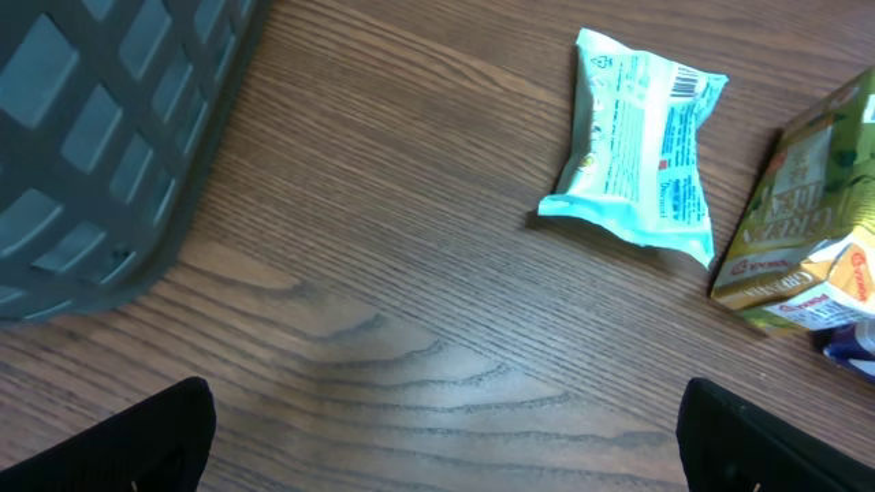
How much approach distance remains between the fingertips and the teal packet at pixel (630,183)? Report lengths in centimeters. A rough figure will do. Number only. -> 13
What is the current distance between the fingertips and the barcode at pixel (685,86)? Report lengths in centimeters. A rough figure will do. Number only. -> 23
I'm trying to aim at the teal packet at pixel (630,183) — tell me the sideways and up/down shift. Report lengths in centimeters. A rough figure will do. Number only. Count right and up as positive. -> [+9, +1]
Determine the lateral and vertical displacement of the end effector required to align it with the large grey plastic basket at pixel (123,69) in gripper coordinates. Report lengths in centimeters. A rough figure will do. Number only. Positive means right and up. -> [-9, +6]
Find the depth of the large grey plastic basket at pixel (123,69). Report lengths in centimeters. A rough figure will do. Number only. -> 12
